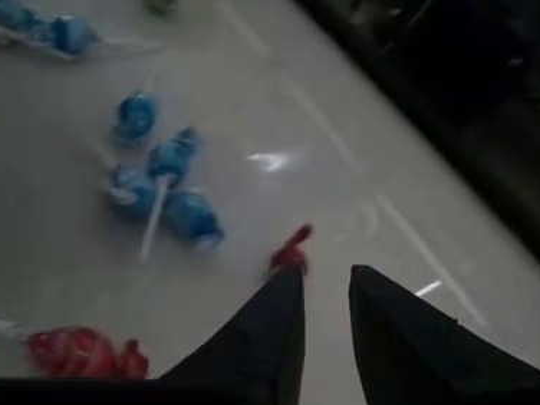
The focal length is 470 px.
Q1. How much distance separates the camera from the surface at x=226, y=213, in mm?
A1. Estimated at 246 millimeters.

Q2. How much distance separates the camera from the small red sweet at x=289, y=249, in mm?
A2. Estimated at 227 millimeters.

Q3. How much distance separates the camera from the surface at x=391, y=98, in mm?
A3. Estimated at 419 millimeters.

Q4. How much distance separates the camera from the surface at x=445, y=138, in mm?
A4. Estimated at 386 millimeters.

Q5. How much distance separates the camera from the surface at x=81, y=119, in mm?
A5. Estimated at 248 millimeters.

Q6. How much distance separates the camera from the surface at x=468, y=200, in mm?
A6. Estimated at 359 millimeters.

